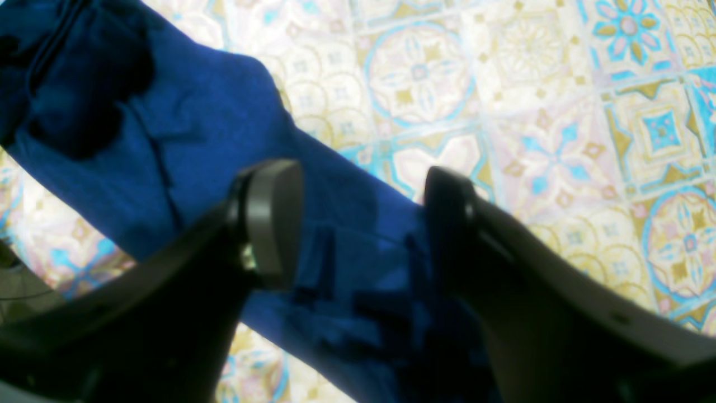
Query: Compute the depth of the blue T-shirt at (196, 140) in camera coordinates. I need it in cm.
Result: Roughly 20.7 centimetres from the viewpoint.
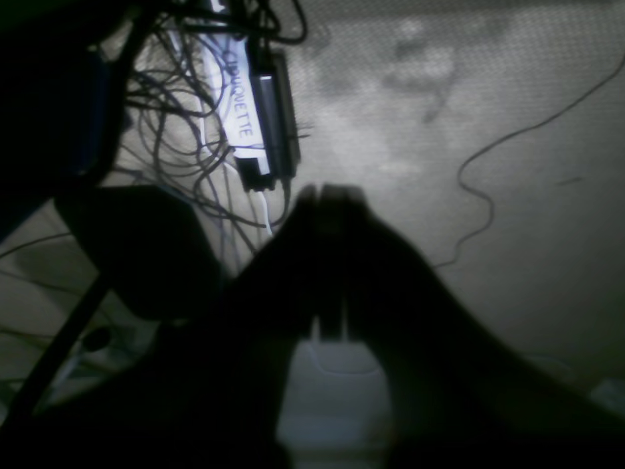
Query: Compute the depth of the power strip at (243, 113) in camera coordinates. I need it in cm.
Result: Roughly 63.9 centimetres from the viewpoint.
